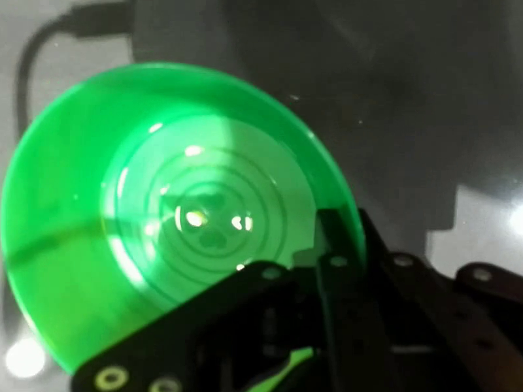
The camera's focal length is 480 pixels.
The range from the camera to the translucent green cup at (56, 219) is 17.4 centimetres.
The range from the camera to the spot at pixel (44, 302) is 16.5 centimetres.
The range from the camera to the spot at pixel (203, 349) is 9.4 centimetres.
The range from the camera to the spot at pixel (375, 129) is 23.9 centimetres.
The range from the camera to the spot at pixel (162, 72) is 14.6 centimetres.
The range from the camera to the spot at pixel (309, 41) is 23.1 centimetres.
